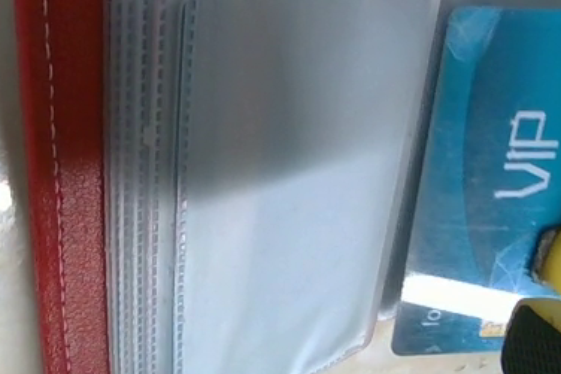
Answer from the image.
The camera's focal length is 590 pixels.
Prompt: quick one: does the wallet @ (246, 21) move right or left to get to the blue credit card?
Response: right

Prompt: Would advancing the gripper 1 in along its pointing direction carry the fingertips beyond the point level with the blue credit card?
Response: no

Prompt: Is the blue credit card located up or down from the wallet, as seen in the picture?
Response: down

